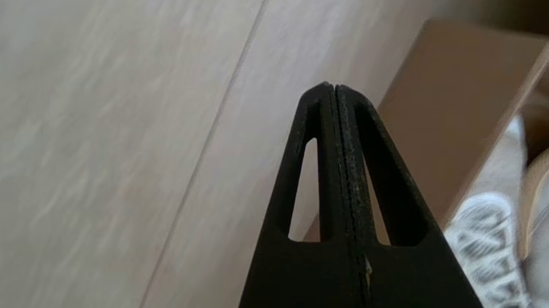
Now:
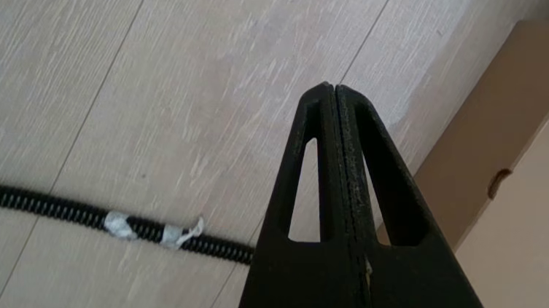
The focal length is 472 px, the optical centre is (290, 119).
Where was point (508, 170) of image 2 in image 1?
hidden
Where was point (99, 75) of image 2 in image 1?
out of view
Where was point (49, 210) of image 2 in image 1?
out of view
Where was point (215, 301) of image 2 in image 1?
out of view
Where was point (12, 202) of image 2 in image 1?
out of view
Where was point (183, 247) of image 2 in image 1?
out of view
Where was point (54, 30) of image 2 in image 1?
out of view
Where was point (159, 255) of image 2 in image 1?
out of view
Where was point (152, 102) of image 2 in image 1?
out of view
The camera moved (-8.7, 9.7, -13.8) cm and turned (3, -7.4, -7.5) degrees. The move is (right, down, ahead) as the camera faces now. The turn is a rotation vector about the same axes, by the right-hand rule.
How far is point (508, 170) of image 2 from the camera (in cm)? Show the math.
Same point in image 1: hidden, so can't triangulate
Depth by eye ≈ 39.2 cm
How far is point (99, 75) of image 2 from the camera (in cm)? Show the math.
Same point in image 1: out of view, so can't triangulate
Depth by eye ≈ 46.0 cm
